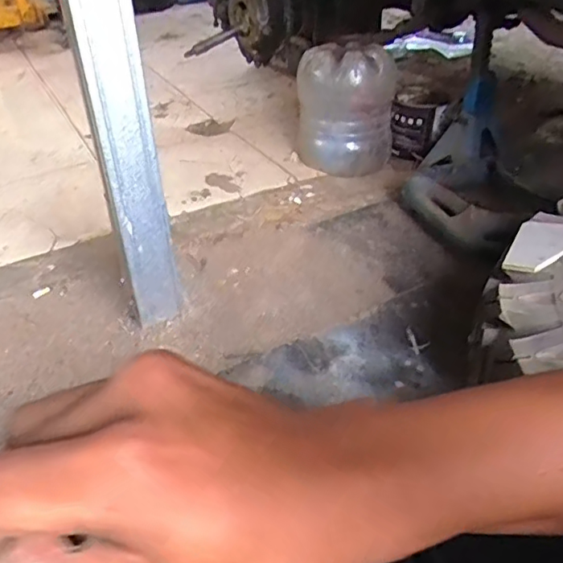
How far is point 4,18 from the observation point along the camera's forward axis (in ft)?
7.744

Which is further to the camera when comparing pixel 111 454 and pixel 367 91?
pixel 367 91

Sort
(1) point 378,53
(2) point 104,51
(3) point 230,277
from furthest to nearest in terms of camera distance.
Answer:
(1) point 378,53 > (3) point 230,277 > (2) point 104,51

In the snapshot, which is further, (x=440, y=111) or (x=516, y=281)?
(x=440, y=111)

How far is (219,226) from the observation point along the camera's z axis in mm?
1211

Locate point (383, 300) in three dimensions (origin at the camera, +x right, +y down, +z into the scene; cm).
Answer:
(18.6, 3.5, 101.4)

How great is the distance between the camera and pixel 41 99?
208.3cm

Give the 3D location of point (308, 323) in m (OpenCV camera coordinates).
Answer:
(0.046, 0.072, 0.942)

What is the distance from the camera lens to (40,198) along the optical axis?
53.28 inches

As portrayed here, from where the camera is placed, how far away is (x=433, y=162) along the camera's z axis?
1229mm

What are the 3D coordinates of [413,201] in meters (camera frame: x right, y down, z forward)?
(0.259, -0.157, 1.092)

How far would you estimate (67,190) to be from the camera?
1.378m

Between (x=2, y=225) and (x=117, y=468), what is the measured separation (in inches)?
49.35

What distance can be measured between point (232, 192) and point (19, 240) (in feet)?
1.589

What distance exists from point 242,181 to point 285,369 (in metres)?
0.667

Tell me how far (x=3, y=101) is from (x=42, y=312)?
1.505 meters

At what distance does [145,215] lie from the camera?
32.67 inches

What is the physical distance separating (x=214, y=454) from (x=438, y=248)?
963 millimetres

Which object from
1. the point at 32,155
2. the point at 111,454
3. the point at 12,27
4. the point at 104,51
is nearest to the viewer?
the point at 111,454

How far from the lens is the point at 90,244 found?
1.162m

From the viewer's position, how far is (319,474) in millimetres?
180

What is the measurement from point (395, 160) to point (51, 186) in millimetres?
851

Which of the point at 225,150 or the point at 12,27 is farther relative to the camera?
the point at 12,27
